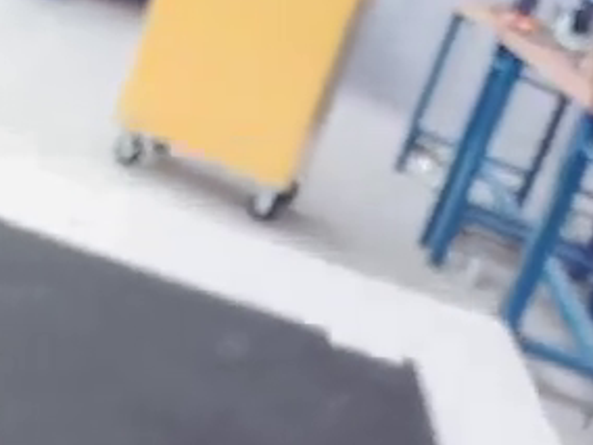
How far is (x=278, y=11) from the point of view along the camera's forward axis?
379.1 cm

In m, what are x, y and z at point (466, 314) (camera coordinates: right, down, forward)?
(0.174, 0.094, 1.173)

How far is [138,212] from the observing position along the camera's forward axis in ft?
3.58

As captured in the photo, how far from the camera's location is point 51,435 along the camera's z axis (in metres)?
0.62

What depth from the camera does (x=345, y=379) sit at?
86.3 centimetres

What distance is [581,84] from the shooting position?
2858 mm

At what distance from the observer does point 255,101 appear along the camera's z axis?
12.698ft

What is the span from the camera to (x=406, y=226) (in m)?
4.71

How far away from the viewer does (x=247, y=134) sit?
3906 millimetres

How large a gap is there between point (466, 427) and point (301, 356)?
140 mm

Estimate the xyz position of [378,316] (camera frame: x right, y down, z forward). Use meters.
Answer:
(0.075, 0.086, 1.053)

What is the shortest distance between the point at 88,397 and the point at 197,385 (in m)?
0.10

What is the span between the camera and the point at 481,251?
471.7 cm

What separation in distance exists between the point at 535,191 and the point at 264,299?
491.4cm

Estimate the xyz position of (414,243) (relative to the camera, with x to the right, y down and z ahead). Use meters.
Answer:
(0.462, 0.082, 4.520)
